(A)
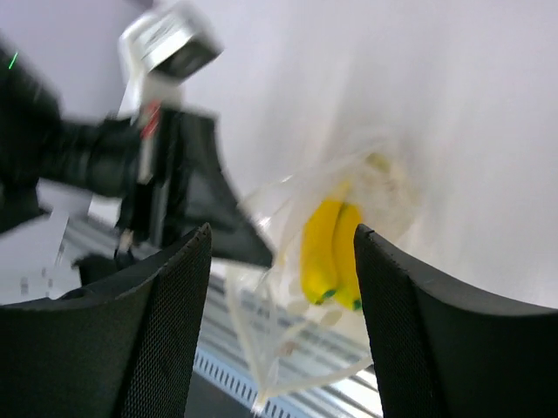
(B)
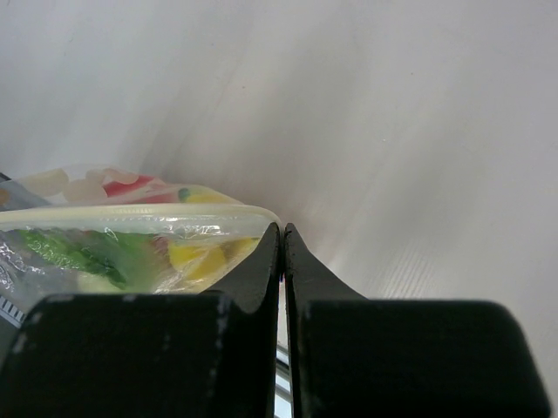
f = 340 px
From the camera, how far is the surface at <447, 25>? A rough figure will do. 0.35 metres.
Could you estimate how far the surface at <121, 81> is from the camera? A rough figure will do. 0.43 metres.
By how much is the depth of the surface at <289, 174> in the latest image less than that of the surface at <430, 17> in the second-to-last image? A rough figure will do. 0.09 metres.
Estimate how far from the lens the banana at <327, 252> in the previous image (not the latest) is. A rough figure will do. 0.39 metres.
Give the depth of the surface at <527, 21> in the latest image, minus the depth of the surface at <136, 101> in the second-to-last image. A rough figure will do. 0.12 metres.
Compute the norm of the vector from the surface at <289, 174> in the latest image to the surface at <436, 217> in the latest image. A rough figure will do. 0.16 metres.
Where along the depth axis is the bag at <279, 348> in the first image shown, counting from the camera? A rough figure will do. 0.48 metres.
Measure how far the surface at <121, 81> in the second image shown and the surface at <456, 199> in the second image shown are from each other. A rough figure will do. 0.42 metres.
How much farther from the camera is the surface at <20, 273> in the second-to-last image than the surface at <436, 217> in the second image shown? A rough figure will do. 0.37 metres.
